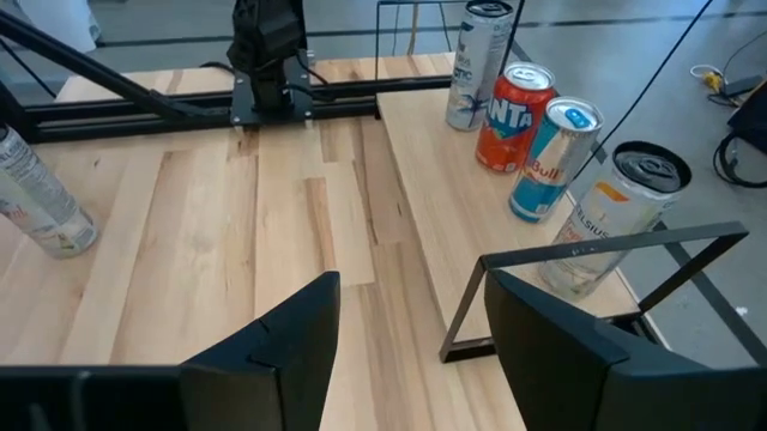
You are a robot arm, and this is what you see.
Considering only the image's vertical axis, the way the red can at (523,93) lies from the tall silver can at (38,205) is up.
In this photo, the way the tall silver can at (38,205) must go, left or right, to reach the blue-topped can at (571,125) is right.
To reach the red can at (523,93), the tall silver can at (38,205) would have to move horizontally in the image, toward the right.
Toward the tall silver can at (38,205), the blue-topped can at (571,125) must move in the image in this vertical direction: down.
